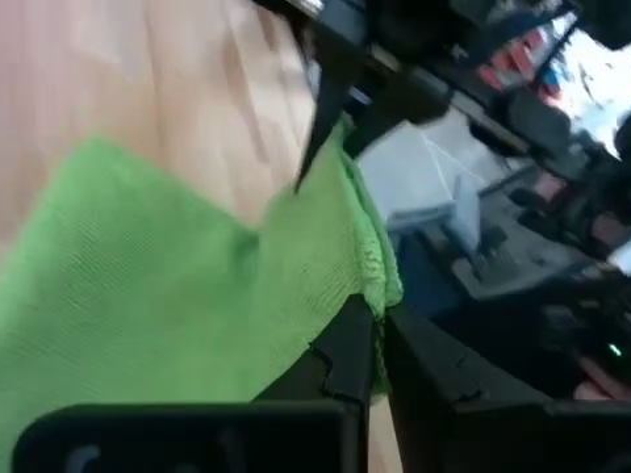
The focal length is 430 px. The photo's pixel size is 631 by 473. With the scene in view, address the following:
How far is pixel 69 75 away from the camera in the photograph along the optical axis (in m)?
0.215

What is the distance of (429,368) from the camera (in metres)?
0.067

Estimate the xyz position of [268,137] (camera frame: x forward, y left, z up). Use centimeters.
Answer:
(33.0, 3.5, 7.6)

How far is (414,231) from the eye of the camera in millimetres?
1416

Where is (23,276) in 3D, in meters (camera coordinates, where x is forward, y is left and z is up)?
(0.159, 0.106, -0.015)

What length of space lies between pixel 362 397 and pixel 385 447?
0.809 ft

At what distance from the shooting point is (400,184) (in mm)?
2851

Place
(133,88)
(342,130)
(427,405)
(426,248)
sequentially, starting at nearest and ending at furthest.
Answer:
1. (427,405)
2. (342,130)
3. (133,88)
4. (426,248)

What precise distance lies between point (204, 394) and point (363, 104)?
0.155 m

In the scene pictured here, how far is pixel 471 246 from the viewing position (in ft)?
3.370

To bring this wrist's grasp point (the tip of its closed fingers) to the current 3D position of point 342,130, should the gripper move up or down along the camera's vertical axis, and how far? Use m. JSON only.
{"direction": "up", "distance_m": 0.073}

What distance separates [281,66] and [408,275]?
964 millimetres

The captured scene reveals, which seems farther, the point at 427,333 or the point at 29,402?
the point at 29,402

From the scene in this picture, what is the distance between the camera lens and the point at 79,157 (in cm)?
19.9

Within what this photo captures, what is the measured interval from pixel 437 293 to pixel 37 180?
1275 mm

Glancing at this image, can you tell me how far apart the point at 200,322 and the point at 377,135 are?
0.406 feet

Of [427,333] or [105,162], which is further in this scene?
[105,162]

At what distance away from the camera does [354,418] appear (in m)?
0.036

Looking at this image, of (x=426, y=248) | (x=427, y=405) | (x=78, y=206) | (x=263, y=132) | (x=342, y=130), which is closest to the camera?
(x=427, y=405)

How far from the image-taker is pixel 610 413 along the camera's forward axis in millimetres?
33

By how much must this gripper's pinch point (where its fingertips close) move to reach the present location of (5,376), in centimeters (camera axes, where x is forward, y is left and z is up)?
(3.4, 11.7, -2.6)

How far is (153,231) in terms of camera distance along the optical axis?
203 mm

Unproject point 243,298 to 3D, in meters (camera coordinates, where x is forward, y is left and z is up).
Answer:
(0.218, 0.036, -0.032)

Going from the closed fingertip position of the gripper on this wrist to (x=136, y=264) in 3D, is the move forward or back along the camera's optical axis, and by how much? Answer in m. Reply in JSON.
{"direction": "forward", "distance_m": 0.081}

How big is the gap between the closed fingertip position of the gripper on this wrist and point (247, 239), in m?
0.152

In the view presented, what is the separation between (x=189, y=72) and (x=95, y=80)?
0.252ft
